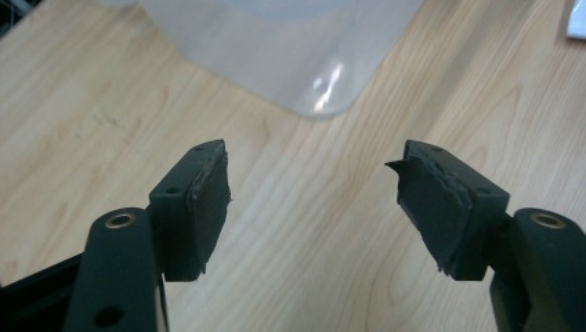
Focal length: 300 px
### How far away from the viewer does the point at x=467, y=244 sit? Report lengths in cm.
7.5

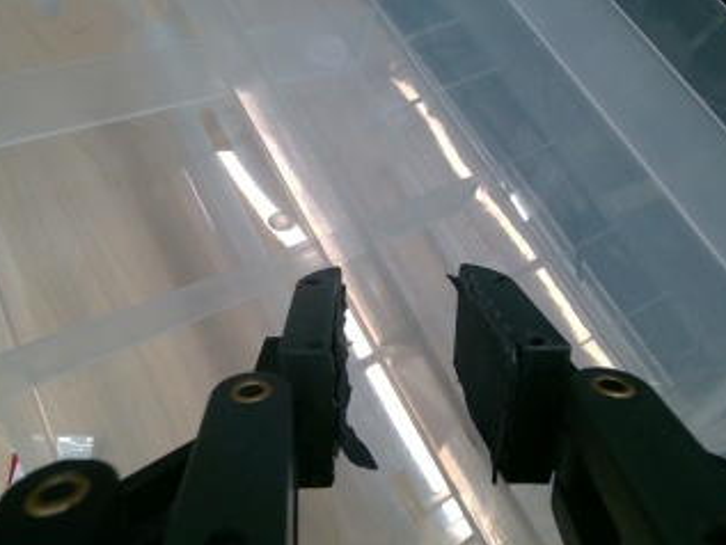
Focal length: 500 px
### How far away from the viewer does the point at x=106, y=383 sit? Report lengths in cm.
24.9

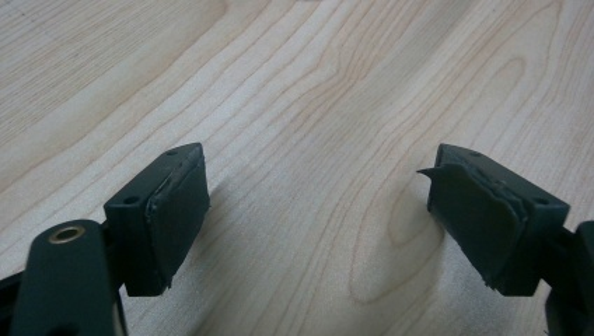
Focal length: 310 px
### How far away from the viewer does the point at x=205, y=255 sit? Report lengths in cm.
9.5

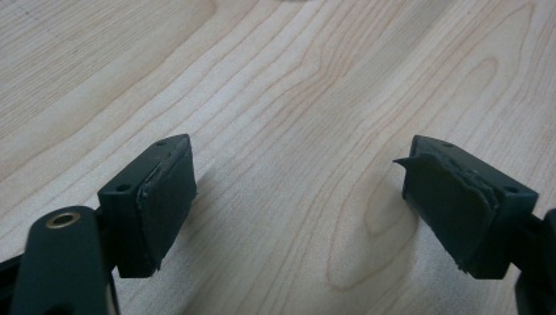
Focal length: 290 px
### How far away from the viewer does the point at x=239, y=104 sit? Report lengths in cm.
11.8

